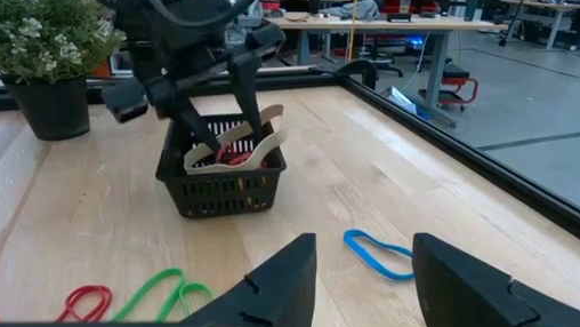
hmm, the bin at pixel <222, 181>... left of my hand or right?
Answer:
left
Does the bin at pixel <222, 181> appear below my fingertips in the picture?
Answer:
no
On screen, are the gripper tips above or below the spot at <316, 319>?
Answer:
above
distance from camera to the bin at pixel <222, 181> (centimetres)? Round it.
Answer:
33
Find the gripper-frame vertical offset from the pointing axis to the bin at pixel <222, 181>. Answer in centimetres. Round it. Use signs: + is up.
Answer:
-6
